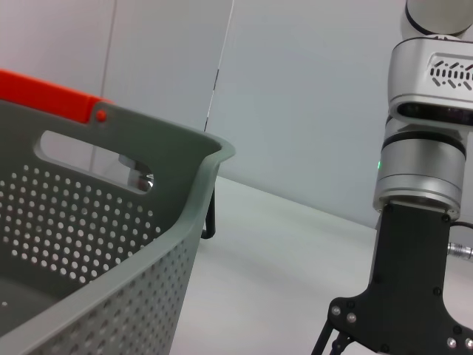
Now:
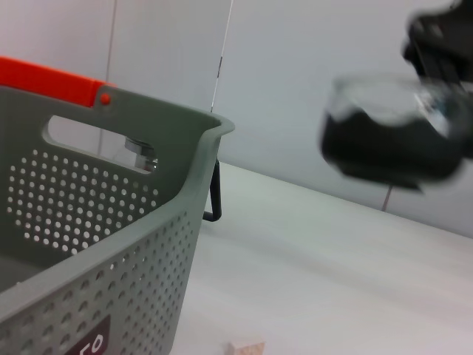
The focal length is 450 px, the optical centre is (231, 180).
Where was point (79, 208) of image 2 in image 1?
[70, 227]
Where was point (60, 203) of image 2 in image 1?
[50, 220]
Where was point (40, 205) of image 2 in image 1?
[29, 222]
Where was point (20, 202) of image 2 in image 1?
[8, 218]
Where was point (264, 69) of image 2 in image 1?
[260, 83]
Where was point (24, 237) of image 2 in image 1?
[11, 255]
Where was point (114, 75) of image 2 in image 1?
[109, 86]
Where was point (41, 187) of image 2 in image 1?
[31, 204]
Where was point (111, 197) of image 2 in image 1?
[104, 217]
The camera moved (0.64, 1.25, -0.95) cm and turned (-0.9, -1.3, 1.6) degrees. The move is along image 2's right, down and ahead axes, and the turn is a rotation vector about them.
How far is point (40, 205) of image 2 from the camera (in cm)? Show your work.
In image 1: (29, 222)
Lens distortion: small
With the camera's turn undone = (29, 222) rotated by (0.9, 1.3, -1.6) degrees = (43, 220)
Shift in y = 220 - 205 = 15 px
Pixels from centre = 220 - 180 = 40 px
Depth = (focal length * move down - pixels from centre * move ahead) / shift = (450 * 1.25 - 40 * (-0.95)) / 15 = (562.5 - (-38)) / 15 = 600.5 / 15 = 40.0 cm
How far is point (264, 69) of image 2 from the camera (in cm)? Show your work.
In image 1: (260, 83)
Lens distortion: small
With the camera's turn undone = (260, 83) rotated by (0.9, 1.3, -1.6) degrees = (268, 74)
Shift in y = 74 - 69 = 5 px, too small to triangulate
Estimated depth: about 88.6 cm
